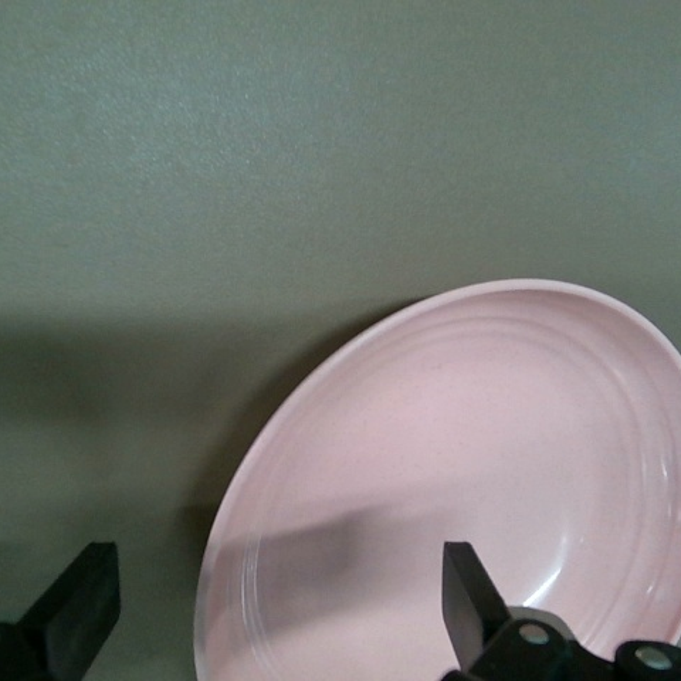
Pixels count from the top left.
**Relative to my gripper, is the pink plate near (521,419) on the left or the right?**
Right

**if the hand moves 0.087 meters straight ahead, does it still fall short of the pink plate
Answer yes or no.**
No

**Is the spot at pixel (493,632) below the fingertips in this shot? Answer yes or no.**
Yes

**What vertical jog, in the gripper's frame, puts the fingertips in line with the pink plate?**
Up 0.033 meters

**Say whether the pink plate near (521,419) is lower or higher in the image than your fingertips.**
Higher

